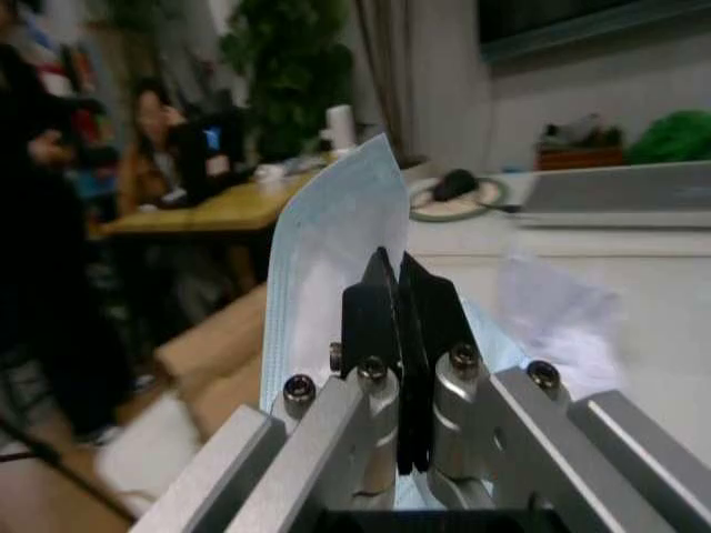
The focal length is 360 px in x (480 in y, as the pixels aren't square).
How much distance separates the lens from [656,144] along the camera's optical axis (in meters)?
1.665

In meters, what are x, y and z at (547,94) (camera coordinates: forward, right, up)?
(2.096, 1.134, 0.745)

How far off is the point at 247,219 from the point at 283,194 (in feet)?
0.622

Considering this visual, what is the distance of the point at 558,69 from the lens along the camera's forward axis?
6.655ft

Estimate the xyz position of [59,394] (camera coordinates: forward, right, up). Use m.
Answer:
(1.554, -1.292, -0.429)

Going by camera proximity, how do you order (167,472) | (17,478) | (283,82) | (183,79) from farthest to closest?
(183,79) → (283,82) → (17,478) → (167,472)

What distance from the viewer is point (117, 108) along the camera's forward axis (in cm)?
222.8

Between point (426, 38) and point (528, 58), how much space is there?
64.2 cm

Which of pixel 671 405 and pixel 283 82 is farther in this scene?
pixel 283 82

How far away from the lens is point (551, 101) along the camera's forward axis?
6.868ft

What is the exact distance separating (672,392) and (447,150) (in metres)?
2.362

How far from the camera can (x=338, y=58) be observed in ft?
8.237

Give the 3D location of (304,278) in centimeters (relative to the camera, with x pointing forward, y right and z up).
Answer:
(17.0, -2.3, -0.5)

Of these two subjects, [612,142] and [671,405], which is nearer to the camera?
[671,405]

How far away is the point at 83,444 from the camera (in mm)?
1654

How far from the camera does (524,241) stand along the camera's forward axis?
20.67 inches

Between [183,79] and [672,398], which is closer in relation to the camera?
[672,398]

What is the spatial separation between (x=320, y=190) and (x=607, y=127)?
2.382m

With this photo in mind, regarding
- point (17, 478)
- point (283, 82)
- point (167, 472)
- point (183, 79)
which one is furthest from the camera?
point (183, 79)

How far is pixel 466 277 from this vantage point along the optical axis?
0.487m

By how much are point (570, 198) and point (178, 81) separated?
11.268 ft

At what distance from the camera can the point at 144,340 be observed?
2.205 metres

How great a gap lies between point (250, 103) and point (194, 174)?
4.060ft
